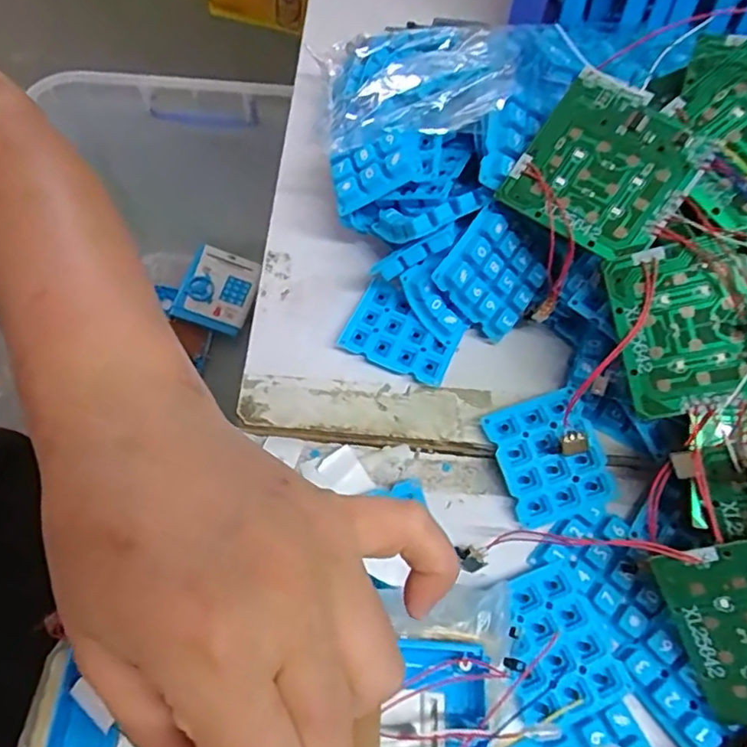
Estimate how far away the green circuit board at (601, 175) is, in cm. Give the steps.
Opposite edges: (650, 96), (556, 232)
Physical size: about 7.7 cm
Size in the image = sqrt((650 - 556)^2 + (232 - 96)^2) = 165 px
Focal length: about 600 px
Depth = focal length * physical size / size in the image = 600 * 7.7 / 165 = 28.0 cm
